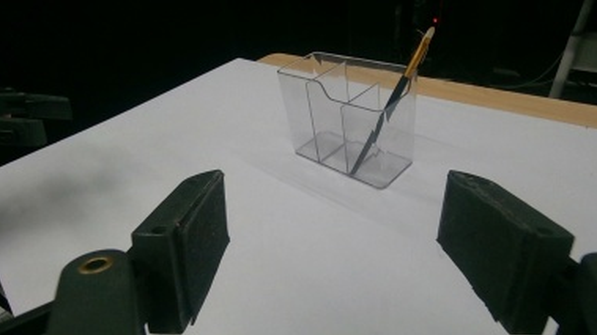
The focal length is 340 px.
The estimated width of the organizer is 13 cm.
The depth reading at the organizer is 31 cm.
